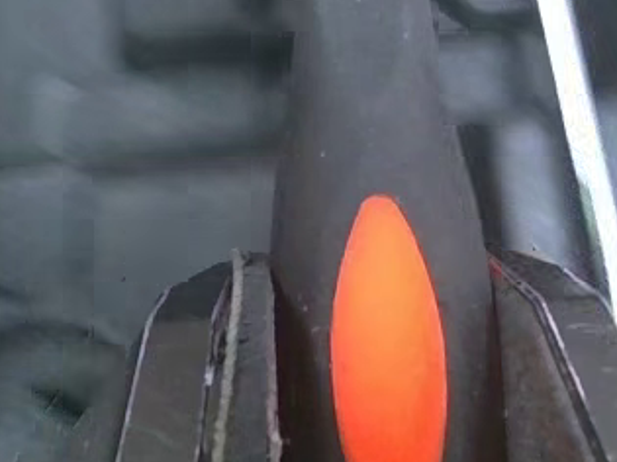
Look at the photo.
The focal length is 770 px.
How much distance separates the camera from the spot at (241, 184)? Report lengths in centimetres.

11.1cm

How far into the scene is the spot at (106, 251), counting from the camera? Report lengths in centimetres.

11.2cm

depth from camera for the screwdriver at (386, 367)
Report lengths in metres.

0.071m

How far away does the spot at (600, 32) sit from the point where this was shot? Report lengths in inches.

4.5in

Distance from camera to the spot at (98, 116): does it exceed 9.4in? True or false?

False

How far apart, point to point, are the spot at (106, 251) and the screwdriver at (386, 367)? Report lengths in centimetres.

5.6cm

